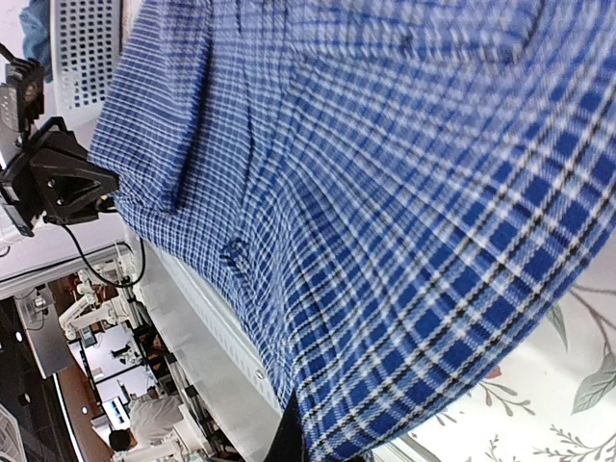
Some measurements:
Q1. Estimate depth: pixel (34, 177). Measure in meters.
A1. Roughly 0.201 meters.

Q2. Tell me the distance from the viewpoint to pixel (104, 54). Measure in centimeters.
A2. About 36.1 centimeters.

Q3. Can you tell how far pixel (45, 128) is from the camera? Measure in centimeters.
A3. It's roughly 22.1 centimeters from the lens.

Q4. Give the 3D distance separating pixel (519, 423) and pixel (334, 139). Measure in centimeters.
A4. Best guess: 14.4 centimeters.

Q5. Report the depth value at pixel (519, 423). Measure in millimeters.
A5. Around 100 millimeters.

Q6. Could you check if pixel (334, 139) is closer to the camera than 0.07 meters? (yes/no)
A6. No.

